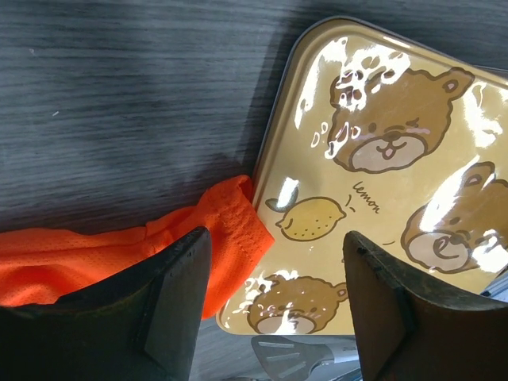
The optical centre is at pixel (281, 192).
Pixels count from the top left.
**Question:** Estimate the offset from the camera to the bear-printed lid in centimeters, expressed along x right, y down, z forward.
**Answer:** [6.7, -1.7, 15.8]

